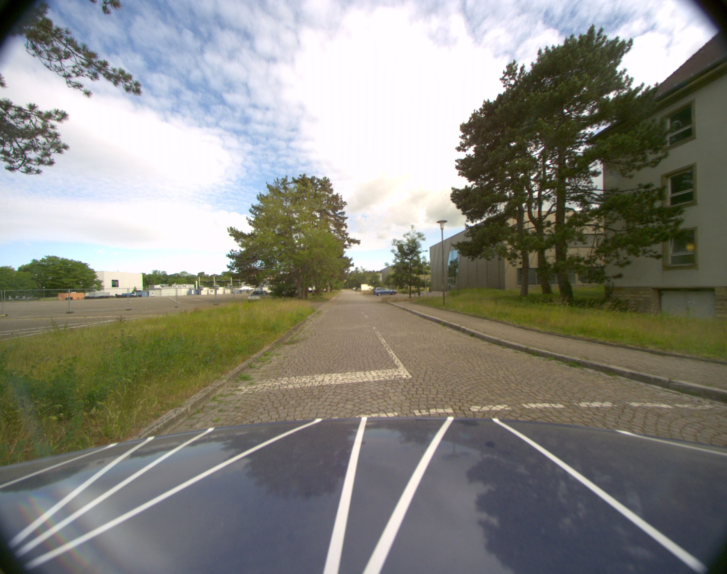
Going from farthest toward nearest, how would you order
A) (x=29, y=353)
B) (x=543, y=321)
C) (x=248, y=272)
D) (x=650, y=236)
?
1. (x=248, y=272)
2. (x=650, y=236)
3. (x=543, y=321)
4. (x=29, y=353)

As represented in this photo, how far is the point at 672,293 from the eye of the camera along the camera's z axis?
1523 cm

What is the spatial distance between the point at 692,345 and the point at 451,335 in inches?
212

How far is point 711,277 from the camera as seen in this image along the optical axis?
13.3 meters

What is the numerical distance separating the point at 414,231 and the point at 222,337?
23930 mm

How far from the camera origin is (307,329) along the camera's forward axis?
11223 millimetres

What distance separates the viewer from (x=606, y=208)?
1240cm

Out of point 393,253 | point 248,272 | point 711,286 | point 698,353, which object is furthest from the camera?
point 248,272

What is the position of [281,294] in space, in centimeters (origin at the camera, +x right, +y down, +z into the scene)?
(-1038, 61, 3165)

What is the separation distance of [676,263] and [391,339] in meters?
19.5

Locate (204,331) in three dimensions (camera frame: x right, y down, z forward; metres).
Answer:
(-5.33, 1.36, 8.46)

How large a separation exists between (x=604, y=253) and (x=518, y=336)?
8.96m

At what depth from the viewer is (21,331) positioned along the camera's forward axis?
1056 cm

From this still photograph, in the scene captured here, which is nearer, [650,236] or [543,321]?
[543,321]

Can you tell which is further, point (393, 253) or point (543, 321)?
point (393, 253)

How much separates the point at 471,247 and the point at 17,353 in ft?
72.8

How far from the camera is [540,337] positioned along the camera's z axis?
750 cm

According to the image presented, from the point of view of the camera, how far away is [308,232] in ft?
94.3

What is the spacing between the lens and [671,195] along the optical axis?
15052mm

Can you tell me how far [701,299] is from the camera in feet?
45.8

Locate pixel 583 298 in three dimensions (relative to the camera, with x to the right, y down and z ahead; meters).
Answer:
(16.30, 0.68, 19.02)

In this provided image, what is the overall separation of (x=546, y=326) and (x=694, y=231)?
45.6ft

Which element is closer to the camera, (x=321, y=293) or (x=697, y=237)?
(x=697, y=237)
